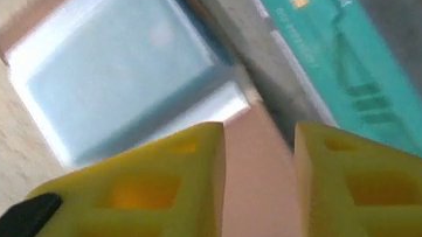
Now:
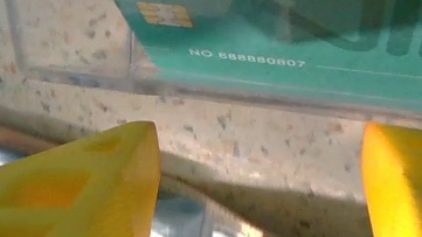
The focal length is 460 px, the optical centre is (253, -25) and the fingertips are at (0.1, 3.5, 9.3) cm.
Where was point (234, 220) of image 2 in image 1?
[249, 82]
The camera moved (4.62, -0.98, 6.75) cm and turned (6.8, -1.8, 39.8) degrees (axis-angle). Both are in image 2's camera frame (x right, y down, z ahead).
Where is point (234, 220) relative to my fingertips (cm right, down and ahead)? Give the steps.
Match in image 1: (249, 82)
Lens distortion: small
Without the rotation = (249, 82) rotated by (-6.8, 1.8, -39.8) degrees = (353, 109)
Shift in x = 353 - 234 = 119 px
Pixels from centre = 353 - 253 = 100 px
Depth = (focal length * move right - pixels from centre * move ahead) / shift = (460 * 4.62 - 100 * 6.75) / 119 = (2125.2 - 675) / 119 = 1450.2 / 119 = 12.2 cm
Right of the camera = (x - centre x) * depth / focal length = (234 - 253) * 12.2 / 460 = -0.5 cm
Down from the camera = (y - centre y) * depth / focal length = (220 - (-25)) * 12.2 / 460 = 6.5 cm
From the fingertips = (right, down, depth) - fingertips = (-0.5, 6.5, 12.2) - (0.1, 3.5, 9.3) = (-0.6, 3.0, 2.9) cm
If I closed now, would that point be between the fingertips? no
